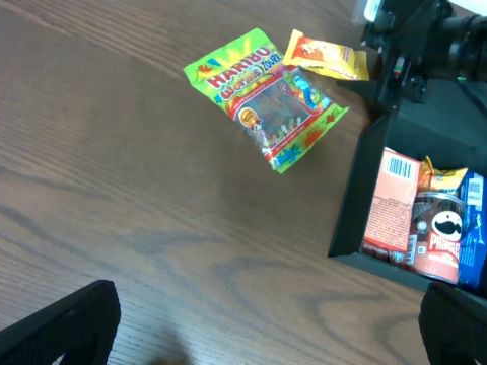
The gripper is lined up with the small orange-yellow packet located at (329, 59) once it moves 85 mm right and 26 mm up.
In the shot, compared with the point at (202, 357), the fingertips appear higher.
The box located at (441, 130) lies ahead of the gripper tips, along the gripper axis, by 332 mm.
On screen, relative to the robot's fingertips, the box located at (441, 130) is higher.
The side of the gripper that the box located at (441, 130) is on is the right.
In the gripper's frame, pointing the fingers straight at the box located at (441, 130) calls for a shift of 220 mm right and 50 mm down.
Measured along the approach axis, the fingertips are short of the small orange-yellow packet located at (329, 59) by 417 mm.
